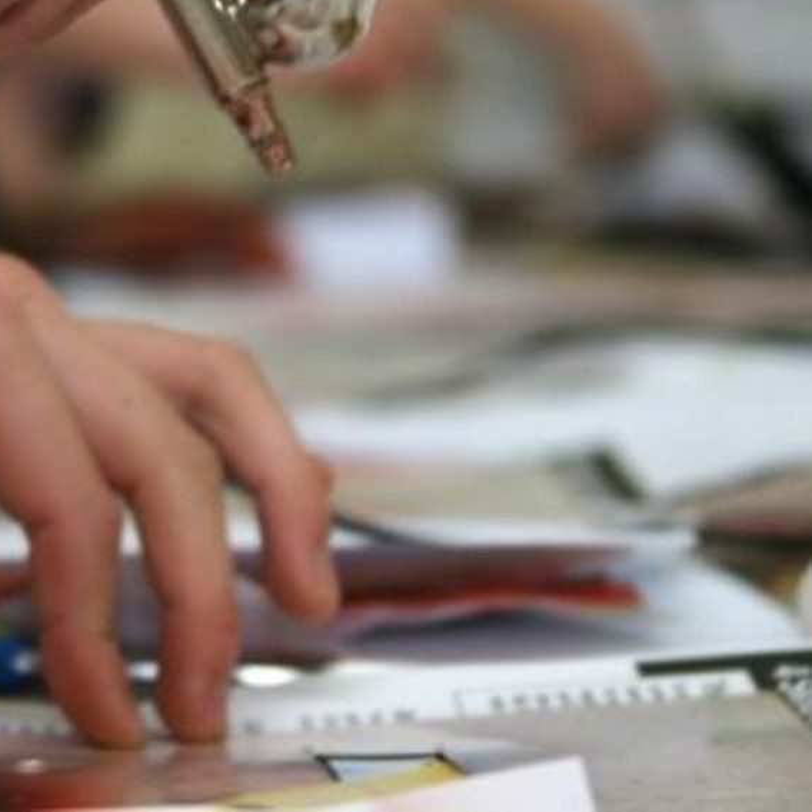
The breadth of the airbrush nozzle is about 0.3 inches.
